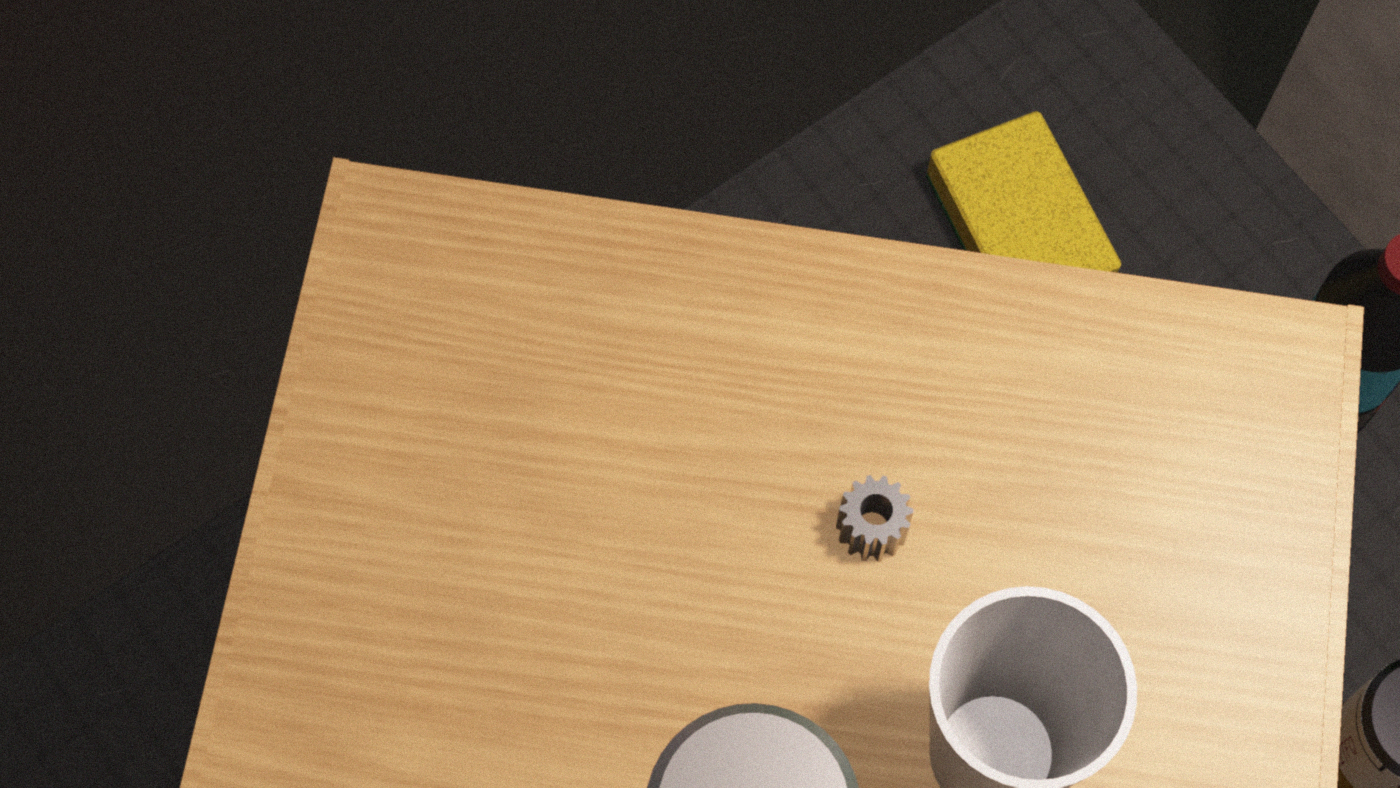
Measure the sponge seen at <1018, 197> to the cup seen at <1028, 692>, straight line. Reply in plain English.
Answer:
~0.56 metres
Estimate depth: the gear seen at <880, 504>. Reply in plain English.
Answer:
It's about 0.84 metres away.
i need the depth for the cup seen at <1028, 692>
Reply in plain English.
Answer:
The camera is 0.80 metres from the cup seen at <1028, 692>.
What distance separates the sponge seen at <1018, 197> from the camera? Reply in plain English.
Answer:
It's about 1.32 metres away.
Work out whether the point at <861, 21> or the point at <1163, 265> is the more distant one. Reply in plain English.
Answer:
The point at <861, 21> is more distant.
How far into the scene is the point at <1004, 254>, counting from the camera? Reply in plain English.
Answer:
I'd estimate 1.31 metres.
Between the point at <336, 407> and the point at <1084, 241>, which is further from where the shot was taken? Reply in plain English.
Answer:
the point at <1084, 241>
